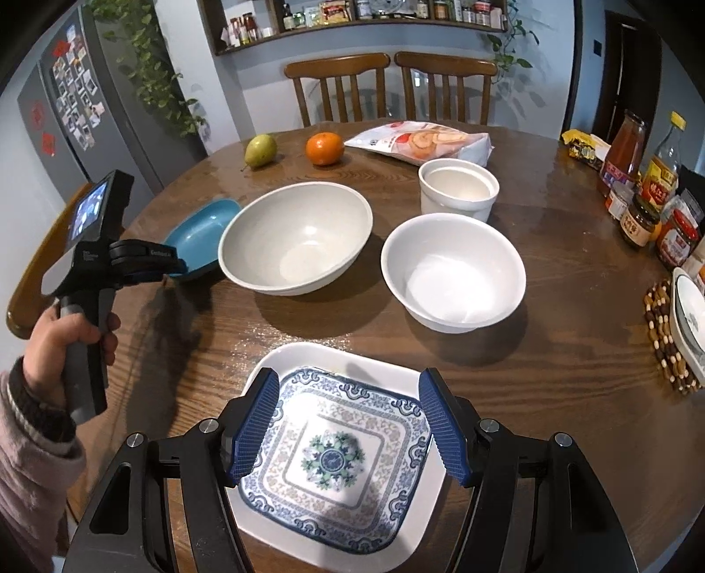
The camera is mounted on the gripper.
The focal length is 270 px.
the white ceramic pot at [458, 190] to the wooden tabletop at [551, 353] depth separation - 8 centimetres
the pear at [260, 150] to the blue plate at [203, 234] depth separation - 7 centimetres
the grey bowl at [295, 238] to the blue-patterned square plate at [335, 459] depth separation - 12 centimetres
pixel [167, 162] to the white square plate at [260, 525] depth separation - 81 centimetres
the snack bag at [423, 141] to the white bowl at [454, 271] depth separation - 8 centimetres
